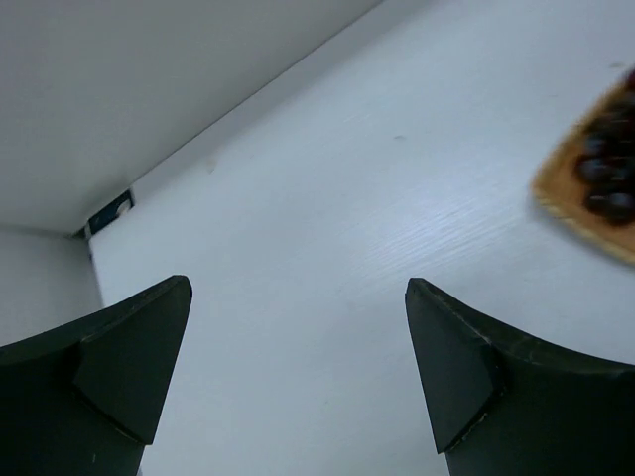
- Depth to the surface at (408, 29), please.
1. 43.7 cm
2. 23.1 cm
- 1.
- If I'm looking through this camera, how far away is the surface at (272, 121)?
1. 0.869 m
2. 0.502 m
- 2.
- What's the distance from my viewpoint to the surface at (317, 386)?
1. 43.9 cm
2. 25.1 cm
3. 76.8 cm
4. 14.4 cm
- 1.
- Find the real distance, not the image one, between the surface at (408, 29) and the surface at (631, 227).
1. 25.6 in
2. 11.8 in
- 2.
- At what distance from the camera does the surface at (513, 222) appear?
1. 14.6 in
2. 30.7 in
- 1.
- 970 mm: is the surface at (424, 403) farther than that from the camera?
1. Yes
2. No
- 2.
